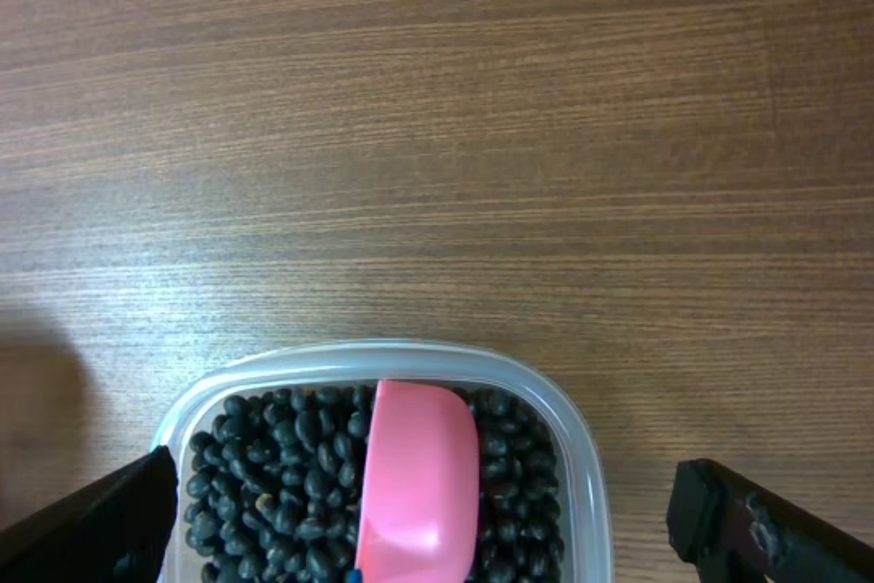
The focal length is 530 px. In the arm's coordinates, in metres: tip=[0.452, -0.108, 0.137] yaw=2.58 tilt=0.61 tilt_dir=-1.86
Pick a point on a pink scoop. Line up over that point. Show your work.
Pink scoop: pixel (421, 493)
Where the gripper would land: (473, 436)
Gap right in the picture ≈ -0.013 m
Gap up in the picture ≈ -0.014 m
Picture right, in the arm's axes = (cos(yaw), sin(yaw)) = (cos(2.58), sin(2.58)) = (-0.846, 0.533)
Picture up, in the arm's axes = (-sin(yaw), cos(yaw)) = (-0.533, -0.846)
Move = gap right × picture right + gap up × picture up = -0.013 × (-0.846, 0.533) + (-0.014) × (-0.533, -0.846) = (0.018, 0.005) m
Goal = tip + move = (0.452, -0.108) + (0.018, 0.005) = (0.470, -0.103) m
Length of the move = √(0.018² + 0.005²) = 0.019 m
Already lined up (within 0.02 m)? 0.019 < 0.02, so yes
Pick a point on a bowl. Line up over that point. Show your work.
Bowl: pixel (363, 361)
Where the gripper would land: (473, 436)
Gap right in the picture ≈ -0.037 m
Gap up in the picture ≈ 0.024 m
Picture right, in the arm's axes = (cos(yaw), sin(yaw)) = (cos(2.58), sin(2.58)) = (-0.846, 0.533)
Picture up, in the arm's axes = (-sin(yaw), cos(yaw)) = (-0.533, -0.846)
Move = gap right × picture right + gap up × picture up = -0.037 × (-0.846, 0.533) + 0.024 × (-0.533, -0.846) = (0.019, -0.040) m
Goal = tip + move = (0.452, -0.108) + (0.019, -0.040) = (0.471, -0.148) m
Length of the move = √(0.019² + (-0.040)²) = 0.044 m
Already lined up (within 0.02 m)? 0.044 ≥ 0.02, so no
